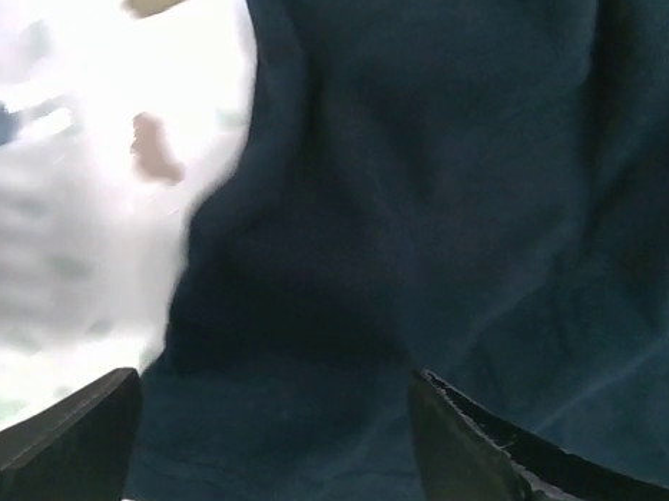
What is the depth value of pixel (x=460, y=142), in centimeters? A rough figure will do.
Estimated at 15 cm.

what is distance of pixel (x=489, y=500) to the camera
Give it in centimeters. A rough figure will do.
Depth: 9 cm.

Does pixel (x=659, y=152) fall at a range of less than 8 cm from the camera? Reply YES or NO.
NO.

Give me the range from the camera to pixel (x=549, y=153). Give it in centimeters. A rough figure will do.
16 cm or so.

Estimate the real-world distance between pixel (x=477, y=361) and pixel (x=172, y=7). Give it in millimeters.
Estimated: 134 mm.

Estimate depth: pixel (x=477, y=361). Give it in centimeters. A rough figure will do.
Close to 18 cm.

